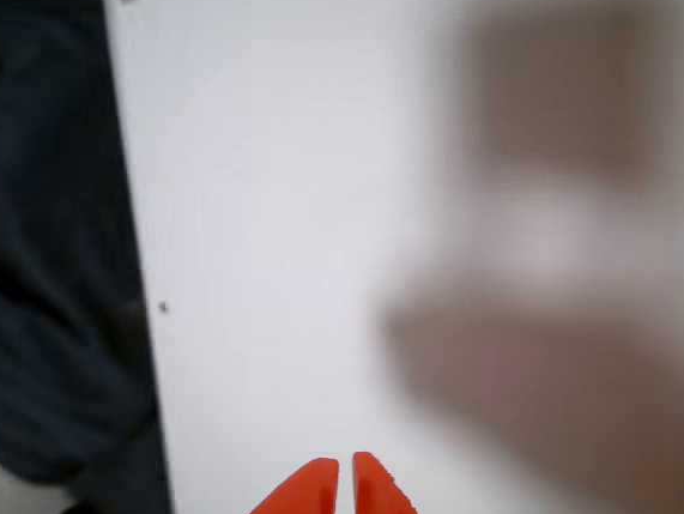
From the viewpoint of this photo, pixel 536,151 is 92mm away.
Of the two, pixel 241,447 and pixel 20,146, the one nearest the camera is pixel 241,447.
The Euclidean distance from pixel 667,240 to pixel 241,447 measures 192mm.
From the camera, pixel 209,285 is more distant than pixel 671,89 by 105mm.
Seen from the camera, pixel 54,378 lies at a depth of 335mm.
